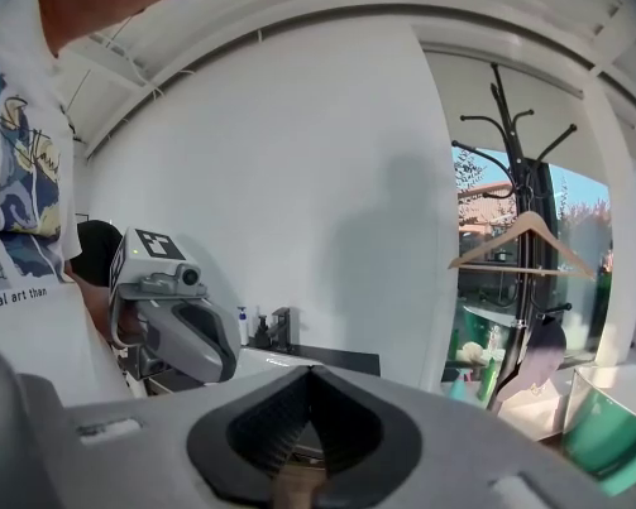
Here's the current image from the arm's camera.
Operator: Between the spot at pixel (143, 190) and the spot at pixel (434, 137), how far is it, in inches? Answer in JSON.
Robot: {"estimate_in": 74.3}
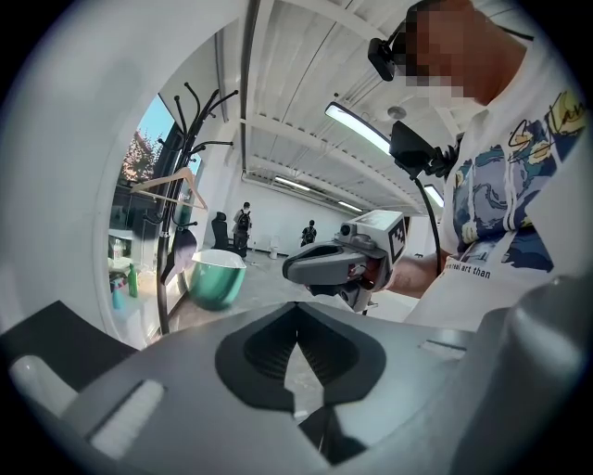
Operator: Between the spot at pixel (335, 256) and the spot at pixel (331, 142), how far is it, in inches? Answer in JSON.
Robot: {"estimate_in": 104.2}
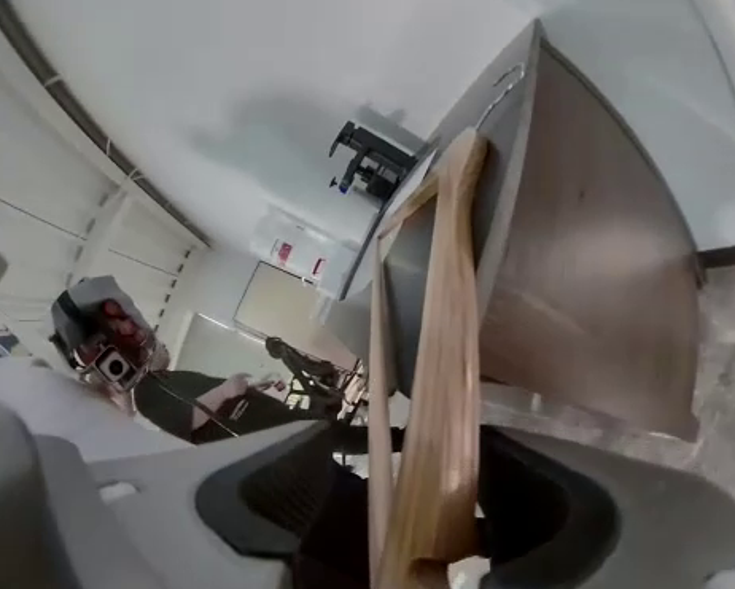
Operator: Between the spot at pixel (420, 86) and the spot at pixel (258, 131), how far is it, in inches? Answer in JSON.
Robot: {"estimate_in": 23.0}
